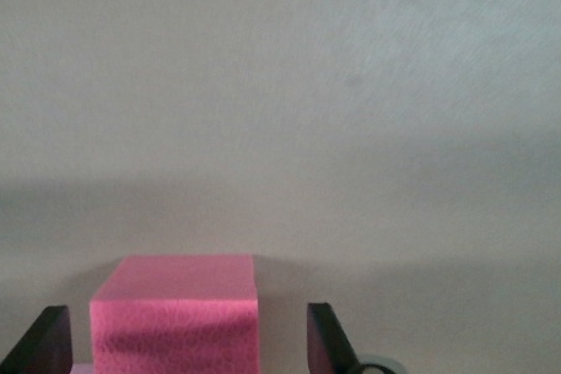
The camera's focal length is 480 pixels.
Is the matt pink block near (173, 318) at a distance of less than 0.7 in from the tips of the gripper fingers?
Yes.
